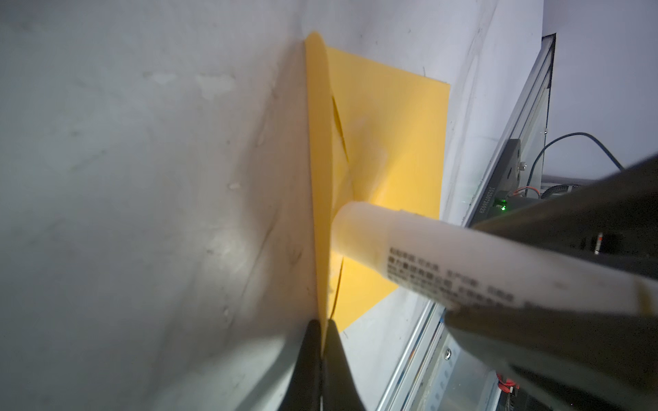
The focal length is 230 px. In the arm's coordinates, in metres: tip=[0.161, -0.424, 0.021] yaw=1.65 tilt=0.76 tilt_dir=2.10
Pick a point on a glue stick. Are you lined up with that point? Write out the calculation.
Glue stick: pixel (462, 266)
Where the gripper would land if lowered vertically: (315, 325)
Error right in the image ≈ 0.012 m
Error up in the image ≈ 0.038 m
Image right, in the arm's axes = (cos(yaw), sin(yaw)) = (cos(1.65), sin(1.65)) = (-0.079, 0.997)
Image up, in the arm's axes = (-sin(yaw), cos(yaw)) = (-0.997, -0.079)
Move = error right · image right + error up · image up = 0.012 · (-0.079, 0.997) + 0.038 · (-0.997, -0.079) = (-0.039, 0.009) m
New position = tip + move = (0.161, -0.424) + (-0.039, 0.009) = (0.122, -0.415) m
Length of the move = √((-0.039)² + 0.009²) = 0.040 m
Lined up (within 0.02 m)? 0.040 ≥ 0.02, so no
